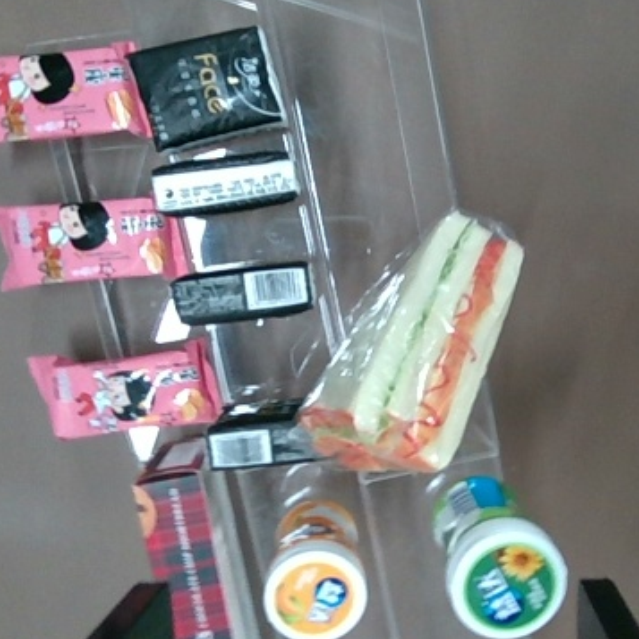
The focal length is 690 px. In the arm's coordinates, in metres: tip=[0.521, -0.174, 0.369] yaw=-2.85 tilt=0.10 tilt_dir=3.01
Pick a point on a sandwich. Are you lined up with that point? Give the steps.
Sandwich: at (391, 401)
Going straight down, the gripper lands at: (374, 436)
Offset right in the picture ≈ 0.007 m
Offset up in the picture ≈ 0.012 m
Picture right, in the arm's axes = (cos(yaw), sin(yaw)) = (cos(-2.85), sin(-2.85)) = (-0.958, -0.287)
Picture up, in the arm's axes = (-sin(yaw), cos(yaw)) = (0.287, -0.958)
Move = offset right × picture right + offset up × picture up = 0.007 × (-0.958, -0.287) + 0.012 × (0.287, -0.958) = (-0.003, -0.014) m
New position = tip + move = (0.521, -0.174) + (-0.003, -0.014) = (0.518, -0.188) m
Distance to move = √((-0.003)² + (-0.014)²) = 0.014 m
Lined up (within 0.02 m)? 0.014 < 0.02, so yes
